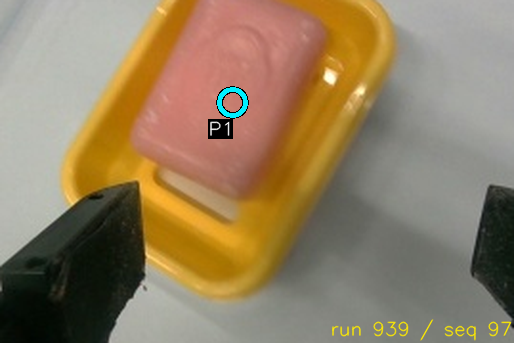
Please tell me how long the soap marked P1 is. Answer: 8.8 cm
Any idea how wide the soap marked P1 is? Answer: 5.3 cm
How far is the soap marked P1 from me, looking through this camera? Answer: 15.3 cm
